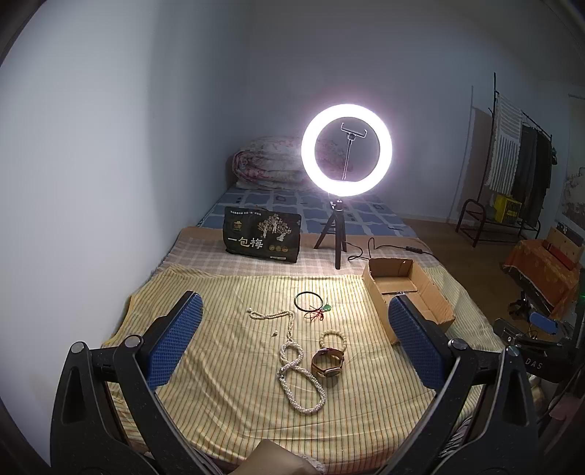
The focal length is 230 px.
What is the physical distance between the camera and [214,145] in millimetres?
1034

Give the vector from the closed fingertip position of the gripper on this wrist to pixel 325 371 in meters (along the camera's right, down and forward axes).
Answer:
(0.058, 0.216, 0.211)

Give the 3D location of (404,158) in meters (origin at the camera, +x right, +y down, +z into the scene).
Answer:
(1.014, -0.657, 1.807)

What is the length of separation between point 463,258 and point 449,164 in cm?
99.3

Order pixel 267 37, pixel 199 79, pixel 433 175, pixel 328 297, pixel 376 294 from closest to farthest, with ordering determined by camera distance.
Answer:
pixel 376 294 < pixel 328 297 < pixel 199 79 < pixel 267 37 < pixel 433 175

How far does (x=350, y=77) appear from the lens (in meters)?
1.491

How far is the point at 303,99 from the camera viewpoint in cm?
157.7

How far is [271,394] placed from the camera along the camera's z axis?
30.9 centimetres

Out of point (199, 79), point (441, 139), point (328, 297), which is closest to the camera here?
point (328, 297)

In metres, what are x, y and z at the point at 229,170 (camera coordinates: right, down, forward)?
(-0.408, -0.386, 1.379)

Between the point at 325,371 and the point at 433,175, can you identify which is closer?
the point at 325,371

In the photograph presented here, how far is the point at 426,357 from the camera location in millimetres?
68

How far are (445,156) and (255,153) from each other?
182.8cm

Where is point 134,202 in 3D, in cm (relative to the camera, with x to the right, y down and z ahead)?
(-39.5, -6.9, 45.9)

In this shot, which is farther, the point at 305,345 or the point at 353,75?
the point at 353,75

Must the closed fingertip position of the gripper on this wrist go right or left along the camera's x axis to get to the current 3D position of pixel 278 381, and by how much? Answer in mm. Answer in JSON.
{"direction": "left", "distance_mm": 26}

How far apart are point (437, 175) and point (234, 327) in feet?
7.377

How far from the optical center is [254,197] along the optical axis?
124.7cm

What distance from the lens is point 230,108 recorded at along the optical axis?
3.955 ft

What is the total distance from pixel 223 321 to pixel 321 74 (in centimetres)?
181.7

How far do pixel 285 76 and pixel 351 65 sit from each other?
1.838 ft

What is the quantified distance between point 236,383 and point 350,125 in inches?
25.10

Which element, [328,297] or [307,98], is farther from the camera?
[307,98]

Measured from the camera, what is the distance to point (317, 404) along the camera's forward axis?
0.292 metres

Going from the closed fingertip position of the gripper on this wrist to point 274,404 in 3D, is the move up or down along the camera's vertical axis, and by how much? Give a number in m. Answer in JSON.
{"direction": "down", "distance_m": 0.255}

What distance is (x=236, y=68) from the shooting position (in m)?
1.148

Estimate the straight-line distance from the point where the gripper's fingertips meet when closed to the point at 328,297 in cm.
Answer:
44.8
